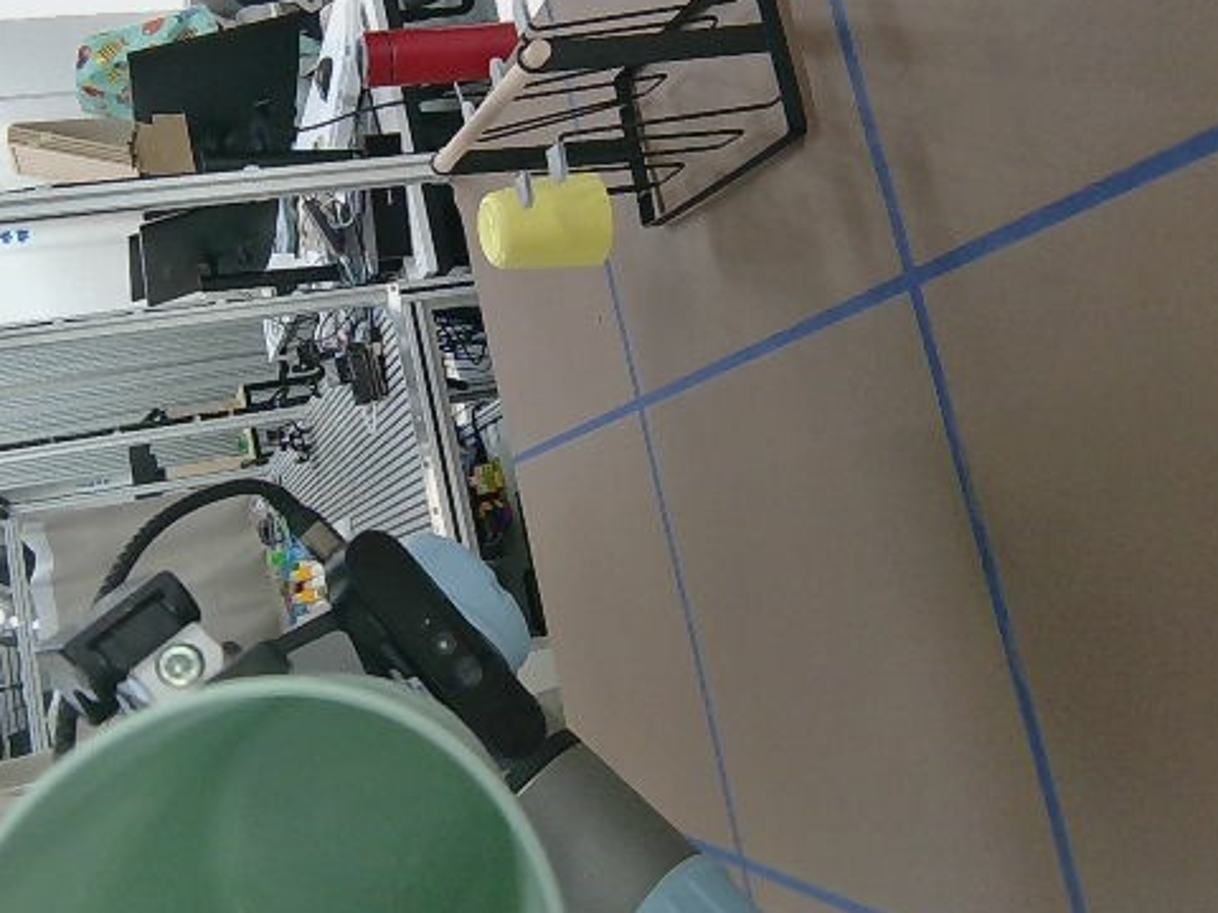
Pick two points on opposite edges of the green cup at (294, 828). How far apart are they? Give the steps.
Physical size ≈ 6.8 cm
Edge pixels: (1, 828), (531, 828)
Apparent size = 531 - 1 = 530 px
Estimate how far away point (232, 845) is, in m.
0.206
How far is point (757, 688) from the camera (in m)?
0.928
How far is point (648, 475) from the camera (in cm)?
106.8
